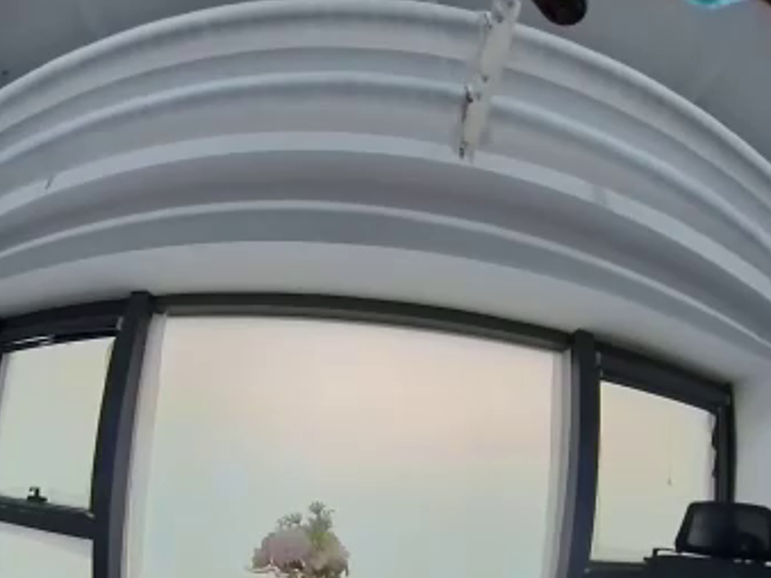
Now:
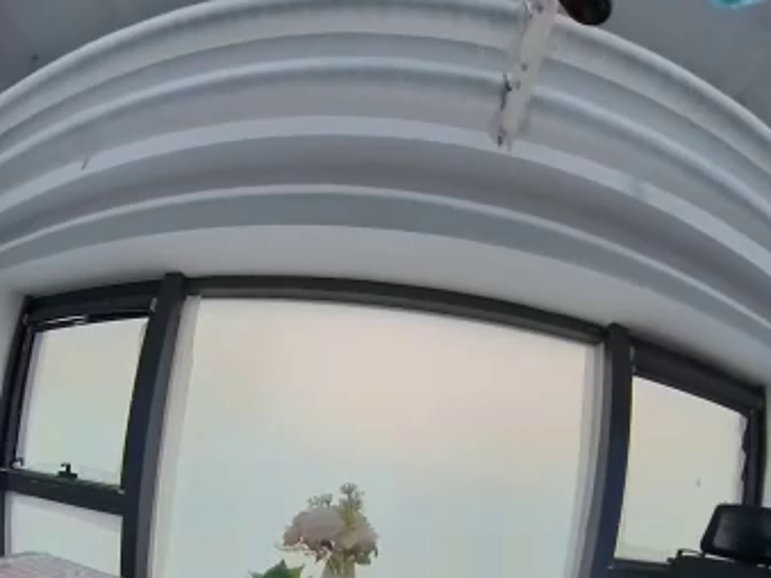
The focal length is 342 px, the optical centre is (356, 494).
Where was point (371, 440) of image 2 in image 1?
[342, 455]
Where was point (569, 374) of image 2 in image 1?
[537, 381]
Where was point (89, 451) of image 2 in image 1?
[58, 474]
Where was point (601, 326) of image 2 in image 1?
[567, 333]
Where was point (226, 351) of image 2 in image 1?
[194, 369]
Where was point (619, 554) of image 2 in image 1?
[595, 556]
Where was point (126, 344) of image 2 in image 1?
[92, 364]
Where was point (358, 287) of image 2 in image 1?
[324, 303]
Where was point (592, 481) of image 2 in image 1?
[564, 486]
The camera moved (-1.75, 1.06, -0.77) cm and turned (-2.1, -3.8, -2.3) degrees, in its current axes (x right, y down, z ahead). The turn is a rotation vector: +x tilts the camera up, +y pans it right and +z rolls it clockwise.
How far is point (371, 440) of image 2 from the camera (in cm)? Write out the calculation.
In image 1: (342, 455)
Lens distortion: small
Without the rotation = (342, 455) rotated by (2.1, 3.8, 2.3) degrees = (367, 442)
Shift in x = 367 - 371 = -4 px, too small to triangulate
Estimated depth ~ 117.6 cm
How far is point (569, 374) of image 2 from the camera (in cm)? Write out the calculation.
In image 1: (537, 381)
Lens distortion: too large to triangulate
Estimated depth ~ 112.2 cm
